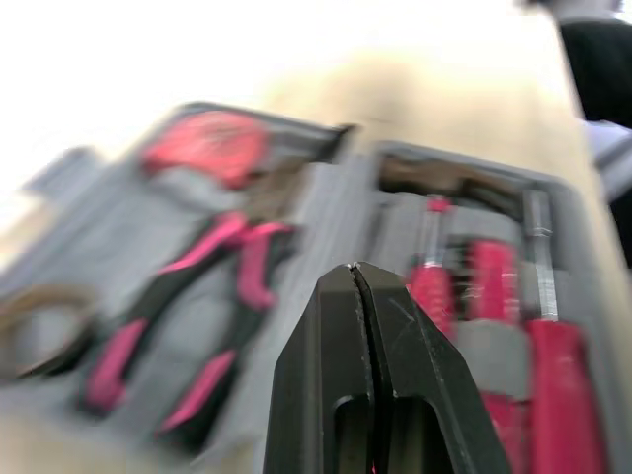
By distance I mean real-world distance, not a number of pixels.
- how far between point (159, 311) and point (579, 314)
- 17.8 cm.
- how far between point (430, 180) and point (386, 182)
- 2.4 cm.
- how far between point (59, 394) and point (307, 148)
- 17.2 cm.
